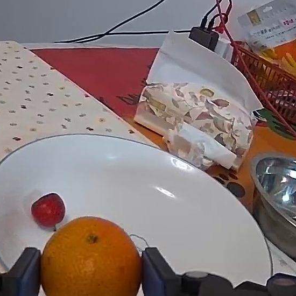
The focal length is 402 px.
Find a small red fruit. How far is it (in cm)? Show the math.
Pixel: (48, 210)
Edge pixels: (36, 224), (61, 199)
Size in the image = sqrt((61 - 36)^2 + (224 - 199)^2) = 35 px
True size: about 2.6 cm
Depth = focal length * true size / size in the image = 402 * 2.6 / 35 = 29.9 cm
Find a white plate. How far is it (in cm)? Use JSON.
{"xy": [179, 190], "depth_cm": 34.2}
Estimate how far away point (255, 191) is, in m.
0.345
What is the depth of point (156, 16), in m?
0.988
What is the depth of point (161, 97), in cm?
46.0
